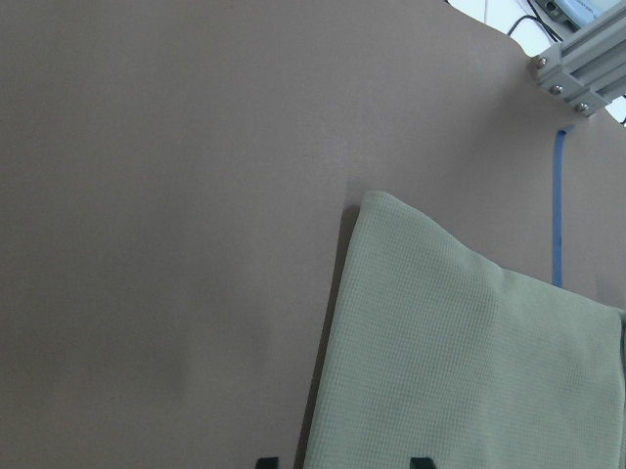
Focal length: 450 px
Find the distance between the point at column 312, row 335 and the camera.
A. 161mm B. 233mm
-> B
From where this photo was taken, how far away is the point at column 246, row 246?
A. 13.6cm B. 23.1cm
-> B
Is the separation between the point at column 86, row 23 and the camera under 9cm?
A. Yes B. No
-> B
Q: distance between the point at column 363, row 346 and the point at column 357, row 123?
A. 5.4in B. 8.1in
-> A
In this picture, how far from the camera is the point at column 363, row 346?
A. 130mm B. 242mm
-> B
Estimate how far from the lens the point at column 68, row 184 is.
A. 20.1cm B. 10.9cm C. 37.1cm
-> A
